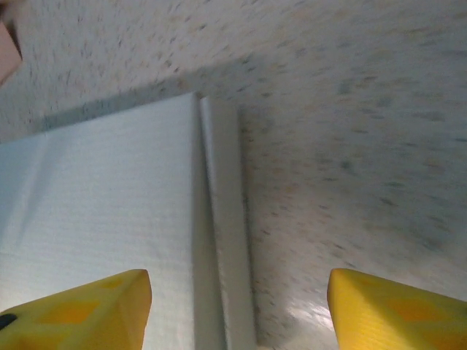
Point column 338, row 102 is 0.0 centimetres above the floor.
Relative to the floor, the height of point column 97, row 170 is 1.5 centimetres.
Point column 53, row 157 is 1.6 centimetres above the floor.
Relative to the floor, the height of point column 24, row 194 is 2.4 centimetres.
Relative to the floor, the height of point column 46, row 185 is 2.0 centimetres.
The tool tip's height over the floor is 4.7 centimetres.
